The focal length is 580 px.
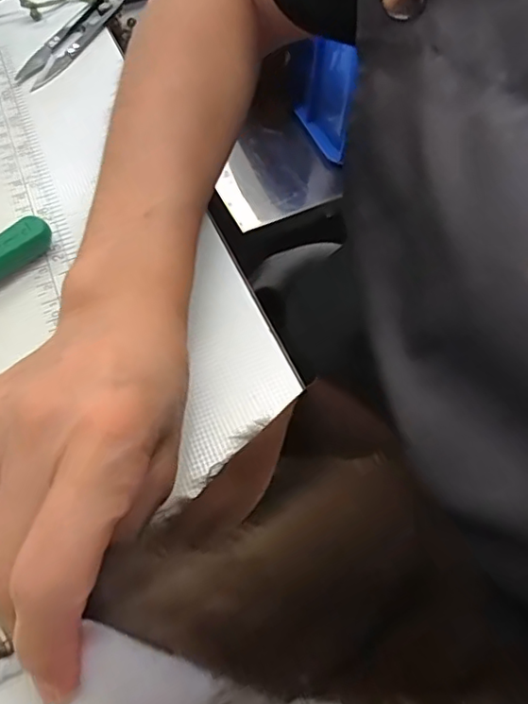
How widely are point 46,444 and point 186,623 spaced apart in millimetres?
54

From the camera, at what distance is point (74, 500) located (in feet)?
0.479

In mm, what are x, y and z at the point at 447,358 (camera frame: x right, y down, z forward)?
(74, 0, 256)

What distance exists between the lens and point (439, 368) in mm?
265

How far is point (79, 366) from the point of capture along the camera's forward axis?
175 mm

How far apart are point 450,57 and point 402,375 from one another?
0.471 ft

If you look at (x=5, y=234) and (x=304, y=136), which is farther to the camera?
(x=304, y=136)

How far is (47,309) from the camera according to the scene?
0.812 feet

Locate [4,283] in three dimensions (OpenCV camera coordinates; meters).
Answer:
(-0.118, -0.031, 0.249)

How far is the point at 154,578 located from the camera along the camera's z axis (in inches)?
6.24

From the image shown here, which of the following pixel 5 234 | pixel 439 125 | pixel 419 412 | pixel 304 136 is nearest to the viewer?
pixel 439 125

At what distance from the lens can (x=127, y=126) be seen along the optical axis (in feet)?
0.784

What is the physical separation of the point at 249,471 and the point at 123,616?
0.057 m

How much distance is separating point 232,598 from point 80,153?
23.1cm

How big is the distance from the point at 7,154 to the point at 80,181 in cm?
4.9

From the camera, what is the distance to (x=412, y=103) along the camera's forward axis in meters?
0.233

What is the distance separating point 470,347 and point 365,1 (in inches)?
5.58

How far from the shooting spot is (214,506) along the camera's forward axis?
0.620 ft

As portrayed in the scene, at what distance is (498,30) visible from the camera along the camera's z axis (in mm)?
190

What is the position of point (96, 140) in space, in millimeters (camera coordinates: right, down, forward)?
(-91, -115, 292)

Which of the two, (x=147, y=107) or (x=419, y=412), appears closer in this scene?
(x=147, y=107)

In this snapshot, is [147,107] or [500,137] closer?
[500,137]

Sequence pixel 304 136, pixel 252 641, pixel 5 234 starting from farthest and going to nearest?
pixel 304 136
pixel 5 234
pixel 252 641
